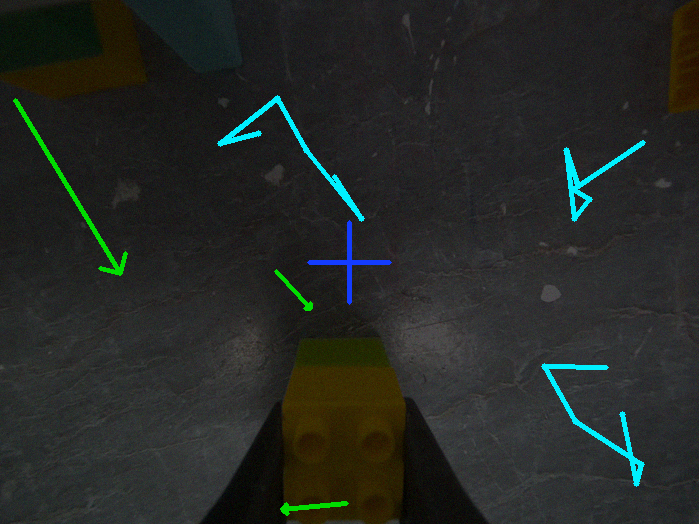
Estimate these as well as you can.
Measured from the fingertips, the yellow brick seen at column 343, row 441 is 0.023 meters away.
